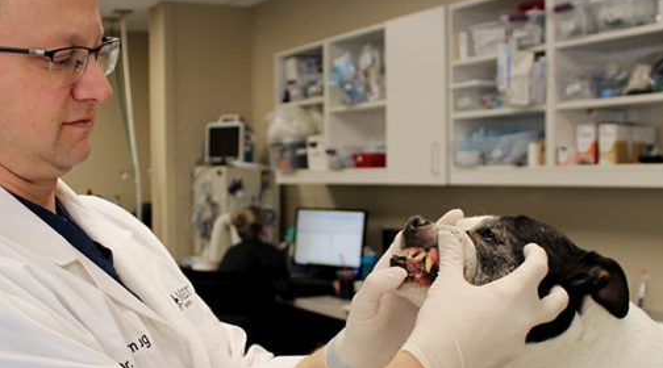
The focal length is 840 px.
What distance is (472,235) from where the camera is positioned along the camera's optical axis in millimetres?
1249

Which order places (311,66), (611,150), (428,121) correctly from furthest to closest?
(311,66)
(428,121)
(611,150)

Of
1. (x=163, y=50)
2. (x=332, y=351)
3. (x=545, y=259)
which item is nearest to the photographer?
(x=545, y=259)

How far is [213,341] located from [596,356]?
0.61 meters

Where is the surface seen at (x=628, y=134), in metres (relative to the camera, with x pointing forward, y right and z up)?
(2.72, 0.95, 0.16)

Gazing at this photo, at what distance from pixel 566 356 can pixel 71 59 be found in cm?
79

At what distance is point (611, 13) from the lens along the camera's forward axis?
2683mm

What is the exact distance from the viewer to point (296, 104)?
4.44 m

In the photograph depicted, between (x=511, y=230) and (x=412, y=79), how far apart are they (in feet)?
7.55

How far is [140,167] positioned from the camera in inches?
259

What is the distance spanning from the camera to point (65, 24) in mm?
1084

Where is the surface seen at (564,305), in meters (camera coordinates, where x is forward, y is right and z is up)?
(1.14, 0.31, -0.16)

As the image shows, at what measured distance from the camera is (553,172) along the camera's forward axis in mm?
2904

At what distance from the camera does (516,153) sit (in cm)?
310

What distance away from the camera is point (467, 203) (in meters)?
3.78

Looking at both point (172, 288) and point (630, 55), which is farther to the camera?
point (630, 55)

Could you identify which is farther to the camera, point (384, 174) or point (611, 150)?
point (384, 174)

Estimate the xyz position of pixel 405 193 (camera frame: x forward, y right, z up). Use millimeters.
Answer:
(4178, 366, -48)

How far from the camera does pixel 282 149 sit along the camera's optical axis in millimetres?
4571

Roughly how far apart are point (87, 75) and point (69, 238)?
270mm

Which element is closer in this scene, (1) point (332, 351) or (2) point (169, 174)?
(1) point (332, 351)

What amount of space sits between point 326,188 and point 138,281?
3559mm

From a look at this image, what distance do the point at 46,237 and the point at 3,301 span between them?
207 mm
